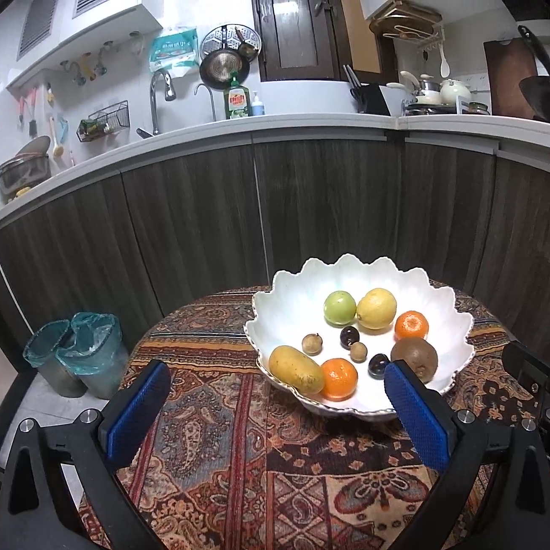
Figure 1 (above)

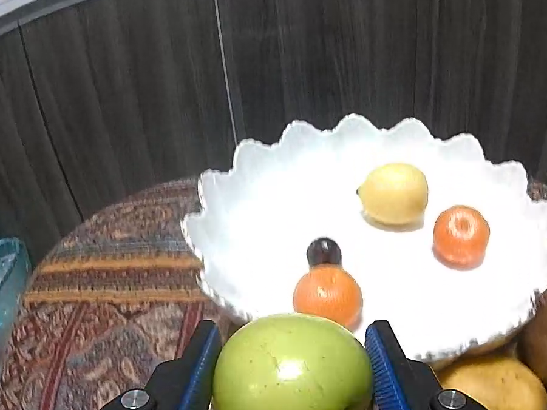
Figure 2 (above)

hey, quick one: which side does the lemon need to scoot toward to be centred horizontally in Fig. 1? Left.
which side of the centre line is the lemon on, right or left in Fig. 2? Right.
